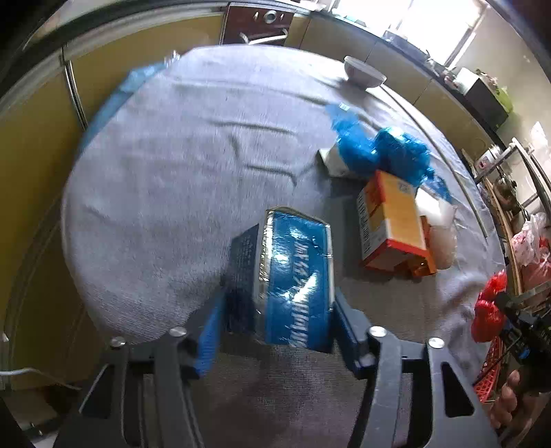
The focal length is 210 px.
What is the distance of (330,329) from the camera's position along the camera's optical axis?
3.75 inches

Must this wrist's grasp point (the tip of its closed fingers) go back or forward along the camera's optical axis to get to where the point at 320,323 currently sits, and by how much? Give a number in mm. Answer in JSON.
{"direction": "back", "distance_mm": 36}

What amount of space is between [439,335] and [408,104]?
676 mm

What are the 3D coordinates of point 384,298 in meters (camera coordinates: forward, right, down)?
(0.172, 0.102, 0.057)

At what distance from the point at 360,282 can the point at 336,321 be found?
9.1 centimetres

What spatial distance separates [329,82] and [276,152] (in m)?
0.30

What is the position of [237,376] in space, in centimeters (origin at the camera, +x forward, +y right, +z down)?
(12.0, -2.5, 9.4)

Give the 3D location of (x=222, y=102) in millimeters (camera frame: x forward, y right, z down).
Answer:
(235, -69, -178)

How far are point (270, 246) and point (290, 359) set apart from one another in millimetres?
89

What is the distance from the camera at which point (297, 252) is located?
4.18 inches

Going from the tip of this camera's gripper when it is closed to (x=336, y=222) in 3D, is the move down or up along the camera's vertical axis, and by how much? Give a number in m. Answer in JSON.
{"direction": "up", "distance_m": 0.048}

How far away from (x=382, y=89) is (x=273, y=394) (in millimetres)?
747

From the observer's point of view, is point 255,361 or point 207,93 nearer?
point 255,361

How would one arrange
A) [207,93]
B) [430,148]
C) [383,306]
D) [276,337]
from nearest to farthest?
1. [276,337]
2. [383,306]
3. [207,93]
4. [430,148]

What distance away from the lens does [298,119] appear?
253 mm

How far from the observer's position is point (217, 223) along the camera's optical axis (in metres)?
0.16

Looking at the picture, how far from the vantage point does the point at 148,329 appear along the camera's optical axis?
0.12 m

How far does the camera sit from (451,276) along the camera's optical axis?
21.0 centimetres

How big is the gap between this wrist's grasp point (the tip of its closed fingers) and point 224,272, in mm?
42

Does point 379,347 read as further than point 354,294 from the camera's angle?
No

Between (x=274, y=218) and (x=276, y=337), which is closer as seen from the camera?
(x=276, y=337)

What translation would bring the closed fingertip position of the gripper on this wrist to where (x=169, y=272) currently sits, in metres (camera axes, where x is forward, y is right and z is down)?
(0.008, -0.076, -0.010)

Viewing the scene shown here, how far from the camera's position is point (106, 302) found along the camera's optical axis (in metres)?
0.11

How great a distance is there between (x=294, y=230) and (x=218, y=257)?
69 millimetres

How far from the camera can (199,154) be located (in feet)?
0.62

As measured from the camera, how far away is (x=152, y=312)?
4.84 inches

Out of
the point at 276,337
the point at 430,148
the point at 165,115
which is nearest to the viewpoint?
the point at 276,337
